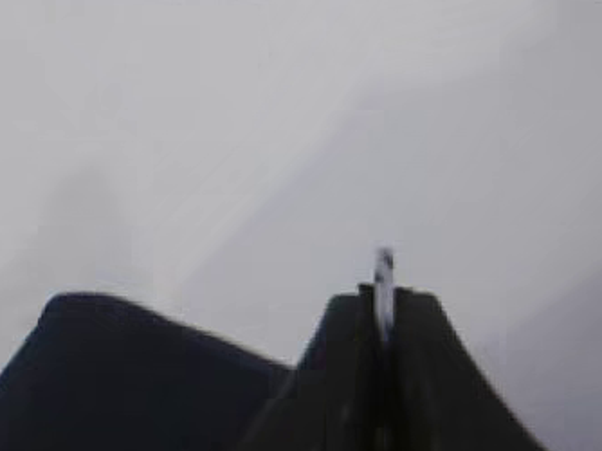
[request] Which object lies further away from the lens, the point at (491, 448) or the point at (188, 311)?
[reply] point at (188, 311)
[request] Which object lies further away from the lens, the point at (565, 92) or the point at (276, 46)?
[reply] point at (276, 46)
[request] Which object lies further away from the lens, the point at (69, 76) or the point at (440, 98)?
[reply] point at (69, 76)
